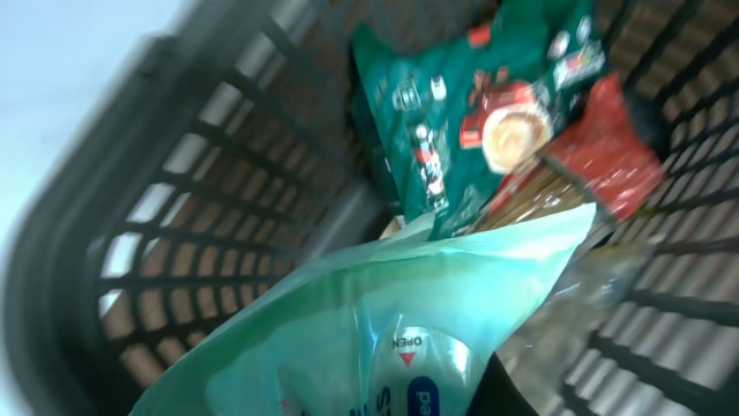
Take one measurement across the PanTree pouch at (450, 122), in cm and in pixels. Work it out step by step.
Real size ≈ 16.4 cm
Edges: (363, 138), (578, 101)
Size in the image = √((578 − 363)² + (138 − 101)²) = 218 px
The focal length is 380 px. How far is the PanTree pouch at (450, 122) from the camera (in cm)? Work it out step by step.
Depth = focal length × real size ÷ size in the image = 380 × 16.4 ÷ 218 = 28.6 cm
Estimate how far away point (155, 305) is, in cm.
23.3
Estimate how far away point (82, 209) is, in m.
0.189
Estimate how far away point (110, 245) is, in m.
0.206
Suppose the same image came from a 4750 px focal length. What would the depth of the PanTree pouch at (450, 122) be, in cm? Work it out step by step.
Depth = focal length × real size ÷ size in the image = 4750 × 16.4 ÷ 218 = 357.3 cm
